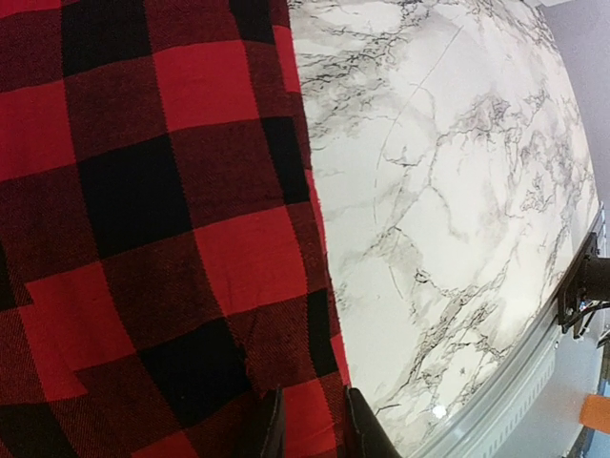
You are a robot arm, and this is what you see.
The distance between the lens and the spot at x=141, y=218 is 10.7cm.
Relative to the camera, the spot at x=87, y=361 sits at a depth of 9.6cm.
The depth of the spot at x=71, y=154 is 9.6cm.
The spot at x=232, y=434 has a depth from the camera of 11.6cm.
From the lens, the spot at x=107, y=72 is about 9.9cm away.
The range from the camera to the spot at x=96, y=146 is 9.9cm.
